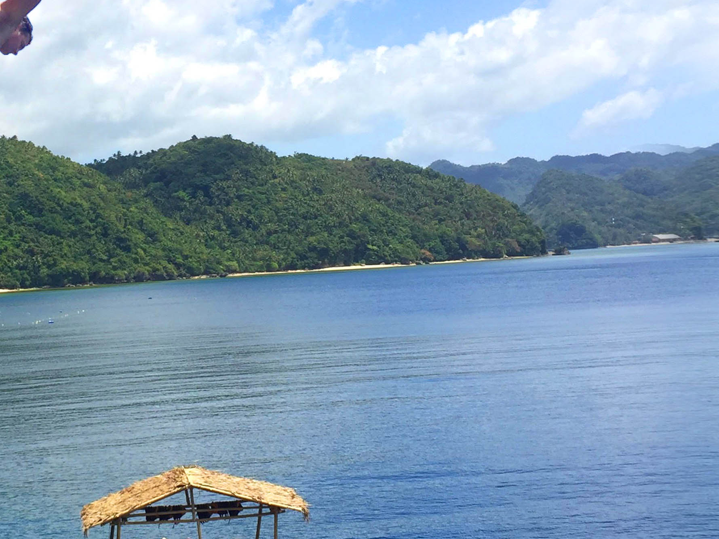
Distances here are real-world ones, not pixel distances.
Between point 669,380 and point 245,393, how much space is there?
2005 cm

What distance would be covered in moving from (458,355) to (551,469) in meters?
30.4

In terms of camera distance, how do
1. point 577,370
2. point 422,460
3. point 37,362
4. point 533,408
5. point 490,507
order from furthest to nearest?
point 37,362 > point 577,370 > point 533,408 > point 422,460 > point 490,507

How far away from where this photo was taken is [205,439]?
1637 inches

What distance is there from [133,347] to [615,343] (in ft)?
111

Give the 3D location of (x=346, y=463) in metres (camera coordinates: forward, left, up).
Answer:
(36.69, 0.49, -6.47)

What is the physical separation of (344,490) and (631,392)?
20196mm

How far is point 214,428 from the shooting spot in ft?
144

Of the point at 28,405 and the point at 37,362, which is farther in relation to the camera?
the point at 37,362

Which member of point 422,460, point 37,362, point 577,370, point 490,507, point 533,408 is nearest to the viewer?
point 490,507

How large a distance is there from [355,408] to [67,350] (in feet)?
122

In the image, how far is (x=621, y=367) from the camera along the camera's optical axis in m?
57.4

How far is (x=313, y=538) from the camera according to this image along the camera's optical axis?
28482 mm

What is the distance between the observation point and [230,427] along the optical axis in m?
43.9

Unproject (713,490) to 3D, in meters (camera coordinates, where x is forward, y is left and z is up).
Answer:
(31.78, -9.91, -6.19)

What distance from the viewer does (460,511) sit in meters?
30.3

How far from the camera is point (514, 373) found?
186 ft

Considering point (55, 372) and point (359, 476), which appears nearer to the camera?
point (359, 476)

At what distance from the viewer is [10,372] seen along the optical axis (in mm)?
64654

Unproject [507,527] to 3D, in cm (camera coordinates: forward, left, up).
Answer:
(2878, -379, -665)

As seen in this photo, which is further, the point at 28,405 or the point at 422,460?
the point at 28,405

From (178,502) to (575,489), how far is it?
495 inches

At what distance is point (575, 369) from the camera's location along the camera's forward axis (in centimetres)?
5715
